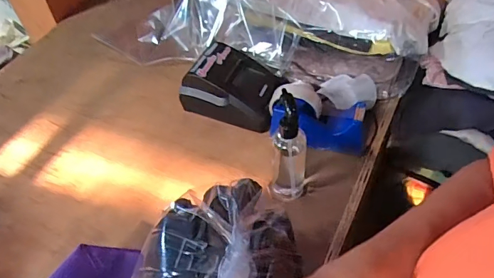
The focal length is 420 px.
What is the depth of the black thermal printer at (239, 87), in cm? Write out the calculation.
Edges: (181, 82), (270, 117)
Physical size ~ 18.1 cm
Apparent size = sqrt((270 - 181)**2 + (117 - 82)**2) = 96 px
Depth = focal length * physical size / apparent size = 420 * 18.1 / 96 = 79.2 cm
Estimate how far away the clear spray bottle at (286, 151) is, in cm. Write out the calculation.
Edges: (290, 93), (286, 200)
Physical size ~ 15.7 cm
Apparent size = sqrt((290 - 286)**2 + (200 - 93)**2) = 107 px
Depth = focal length * physical size / apparent size = 420 * 15.7 / 107 = 61.6 cm
